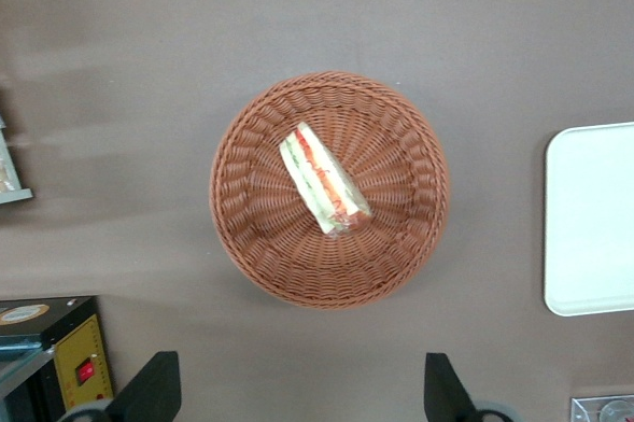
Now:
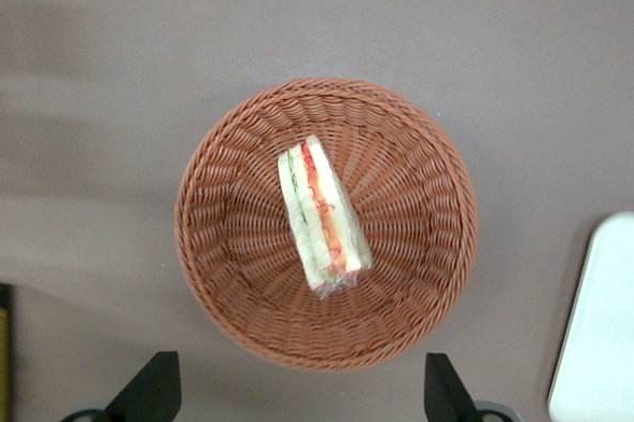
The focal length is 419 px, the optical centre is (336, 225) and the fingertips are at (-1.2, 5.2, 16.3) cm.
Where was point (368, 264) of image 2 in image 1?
[366, 210]
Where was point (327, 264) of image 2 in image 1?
[333, 212]
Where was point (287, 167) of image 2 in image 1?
[288, 151]
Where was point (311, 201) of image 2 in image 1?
[311, 171]
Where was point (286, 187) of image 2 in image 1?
[290, 166]
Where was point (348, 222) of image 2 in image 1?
[342, 180]
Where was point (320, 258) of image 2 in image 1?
[327, 209]
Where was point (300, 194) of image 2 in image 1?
[302, 168]
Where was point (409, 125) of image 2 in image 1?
[374, 96]
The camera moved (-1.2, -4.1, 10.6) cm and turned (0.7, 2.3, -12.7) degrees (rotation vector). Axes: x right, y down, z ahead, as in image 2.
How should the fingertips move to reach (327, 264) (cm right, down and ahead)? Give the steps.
Same point in image 1: (333, 212)
Lens distortion: small
With the camera's turn undone = (333, 212) rotated by (-0.7, -2.3, 12.7) degrees = (319, 215)
Disparity in y = 215 - 264 = -49 px
Pixels from centre = 215 - 225 = -10 px
Depth = (focal length * move down - pixels from centre * move ahead) / disparity = (419 * (-4.1) - (-10) * 10.6) / (-49) = (-1717.9 - (-106)) / (-49) = -1611.9 / (-49) = 32.9 cm
Right of the camera = (x - centre x) * depth / focal length = (327 - 336) * 32.9 / 419 = -0.7 cm
Down from the camera = (y - centre y) * depth / focal length = (264 - 225) * 32.9 / 419 = 3.1 cm
Offset = (right, down, depth) - fingertips = (-0.7, 3.1, 32.9) - (-1.2, 5.2, 16.3) = (0.5, -2.1, 16.6) cm
If I closed now, would that point be between the fingertips? no
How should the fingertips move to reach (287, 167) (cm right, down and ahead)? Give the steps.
Same point in image 1: (288, 151)
Lens distortion: small
With the camera's turn undone = (288, 151) rotated by (-0.7, -2.3, 12.7) degrees = (288, 145)
Disparity in y = 145 - 167 = -22 px
Pixels from centre = 145 - 225 = -80 px
Depth = (focal length * move down - pixels from centre * move ahead) / disparity = (419 * (-4.1) - (-80) * 10.6) / (-22) = (-1717.9 - (-848)) / (-22) = -869.9 / (-22) = 39.5 cm
Right of the camera = (x - centre x) * depth / focal length = (287 - 336) * 39.5 / 419 = -4.6 cm
Down from the camera = (y - centre y) * depth / focal length = (167 - 225) * 39.5 / 419 = -5.5 cm
Offset = (right, down, depth) - fingertips = (-4.6, -5.5, 39.5) - (-1.2, 5.2, 16.3) = (-3.4, -10.7, 23.2) cm
If I closed now, would that point be between the fingertips? no
